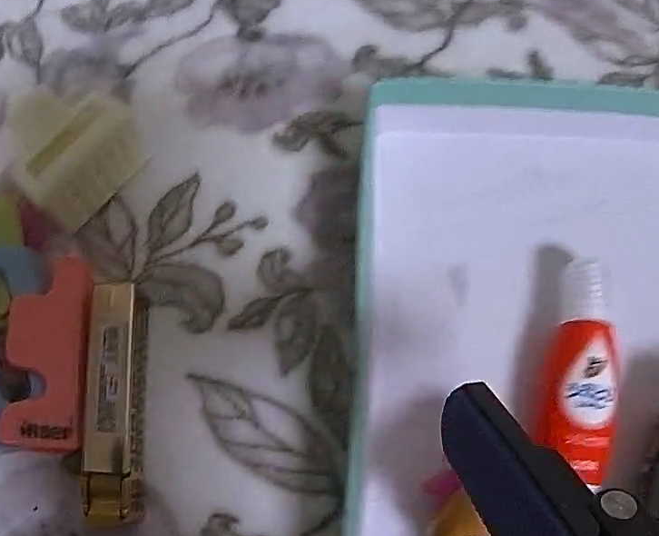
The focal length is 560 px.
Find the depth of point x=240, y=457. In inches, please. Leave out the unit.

7.0

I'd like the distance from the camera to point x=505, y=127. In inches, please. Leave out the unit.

8.3

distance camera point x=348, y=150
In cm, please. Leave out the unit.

21.7

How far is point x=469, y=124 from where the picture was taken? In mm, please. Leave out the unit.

211

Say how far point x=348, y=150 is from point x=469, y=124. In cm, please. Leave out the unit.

5.0

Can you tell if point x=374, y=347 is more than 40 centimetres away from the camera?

no

